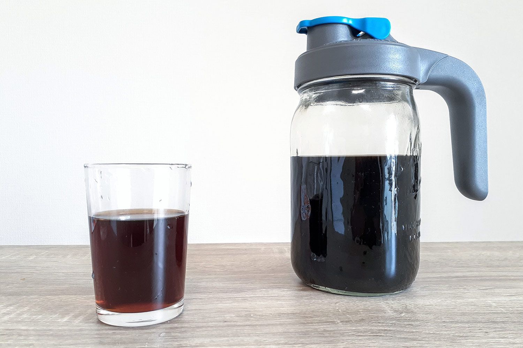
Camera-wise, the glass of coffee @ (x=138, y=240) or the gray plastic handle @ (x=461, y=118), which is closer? the glass of coffee
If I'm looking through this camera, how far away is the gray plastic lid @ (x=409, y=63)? 0.450 meters
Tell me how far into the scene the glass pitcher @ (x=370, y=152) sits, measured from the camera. 0.461 meters
